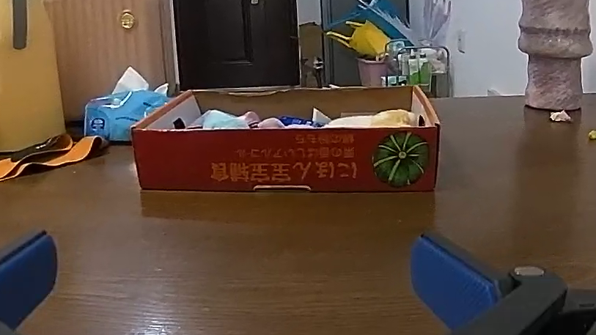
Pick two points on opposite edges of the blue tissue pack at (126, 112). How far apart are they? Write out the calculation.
True size ≈ 7.5 cm
Opposite edges: (125, 92), (128, 141)
Size in the image = sqrt((128 - 125)^2 + (141 - 92)^2) = 49 px
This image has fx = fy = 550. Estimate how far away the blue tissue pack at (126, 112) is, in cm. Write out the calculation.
Distance = focal length * true size / size in the image = 550 * 7.5 / 49 = 84.2 cm
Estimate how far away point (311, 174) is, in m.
0.555
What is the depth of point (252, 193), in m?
0.566
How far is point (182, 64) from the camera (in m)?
5.269
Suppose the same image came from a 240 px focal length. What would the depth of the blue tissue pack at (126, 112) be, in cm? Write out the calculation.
Distance = focal length * true size / size in the image = 240 * 7.5 / 49 = 36.7 cm
